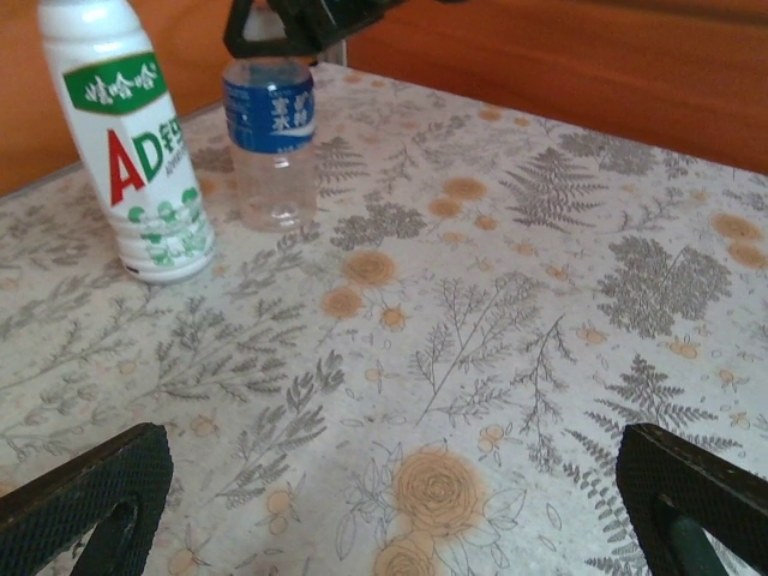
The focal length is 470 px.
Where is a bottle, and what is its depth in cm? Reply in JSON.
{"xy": [113, 95], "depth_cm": 24.6}
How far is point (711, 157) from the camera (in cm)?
53.1
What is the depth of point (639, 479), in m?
0.086
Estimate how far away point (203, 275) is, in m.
0.345
